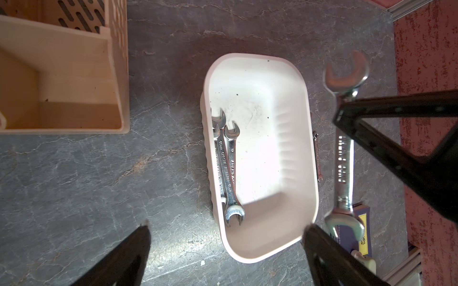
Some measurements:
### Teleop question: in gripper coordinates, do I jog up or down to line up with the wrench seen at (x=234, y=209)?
down

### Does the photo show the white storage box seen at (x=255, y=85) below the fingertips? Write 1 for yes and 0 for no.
0

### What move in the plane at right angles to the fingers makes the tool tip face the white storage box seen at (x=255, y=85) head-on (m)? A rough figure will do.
right by 0.05 m; up by 0.04 m

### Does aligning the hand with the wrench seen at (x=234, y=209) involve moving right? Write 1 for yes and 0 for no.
1

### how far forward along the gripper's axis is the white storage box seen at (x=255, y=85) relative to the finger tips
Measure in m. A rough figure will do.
0.23 m

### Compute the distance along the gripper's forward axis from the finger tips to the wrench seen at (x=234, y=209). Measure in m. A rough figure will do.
0.11 m

